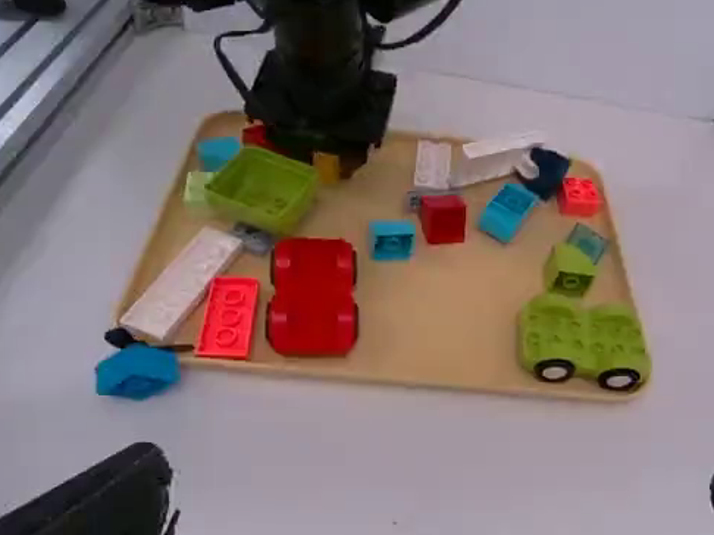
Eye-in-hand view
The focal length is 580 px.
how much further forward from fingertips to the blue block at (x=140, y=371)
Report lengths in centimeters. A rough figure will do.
roughly 21 cm
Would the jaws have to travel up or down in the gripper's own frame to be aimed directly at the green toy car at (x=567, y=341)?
down
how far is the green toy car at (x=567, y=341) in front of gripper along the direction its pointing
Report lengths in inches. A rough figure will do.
roughly 11 in
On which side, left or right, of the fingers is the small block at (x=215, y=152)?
left
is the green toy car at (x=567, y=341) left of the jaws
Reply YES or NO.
NO
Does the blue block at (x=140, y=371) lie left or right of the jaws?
left
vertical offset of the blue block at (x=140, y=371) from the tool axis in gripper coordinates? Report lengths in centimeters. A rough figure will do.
down by 13 cm
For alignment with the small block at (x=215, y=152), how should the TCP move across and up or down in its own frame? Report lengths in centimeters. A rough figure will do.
left by 19 cm and down by 5 cm
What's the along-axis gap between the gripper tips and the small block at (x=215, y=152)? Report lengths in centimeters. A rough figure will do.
roughly 39 cm
